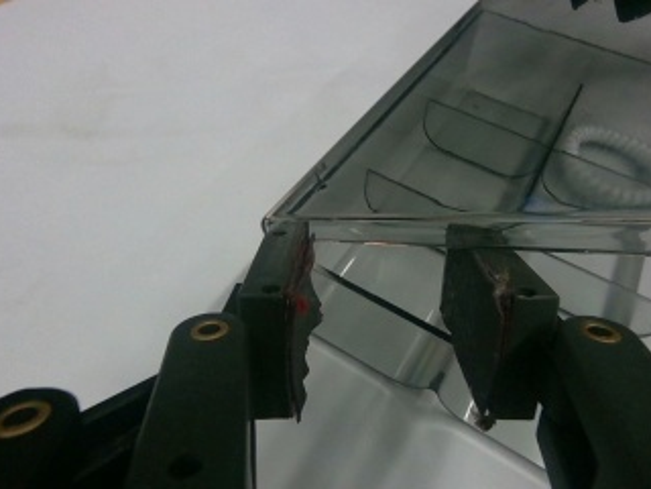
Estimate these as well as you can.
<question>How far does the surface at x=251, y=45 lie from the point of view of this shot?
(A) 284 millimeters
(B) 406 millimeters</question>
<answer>(A) 284 millimeters</answer>
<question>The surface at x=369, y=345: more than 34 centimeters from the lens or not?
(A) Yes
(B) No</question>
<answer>(B) No</answer>
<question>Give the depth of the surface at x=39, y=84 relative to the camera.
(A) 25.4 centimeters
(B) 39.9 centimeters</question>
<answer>(A) 25.4 centimeters</answer>
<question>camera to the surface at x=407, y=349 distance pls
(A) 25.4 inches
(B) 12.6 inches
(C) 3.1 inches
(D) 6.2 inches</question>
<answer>(D) 6.2 inches</answer>
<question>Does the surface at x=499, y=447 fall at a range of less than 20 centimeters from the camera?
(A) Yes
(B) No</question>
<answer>(A) Yes</answer>
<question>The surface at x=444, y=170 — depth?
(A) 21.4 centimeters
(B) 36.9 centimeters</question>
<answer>(A) 21.4 centimeters</answer>
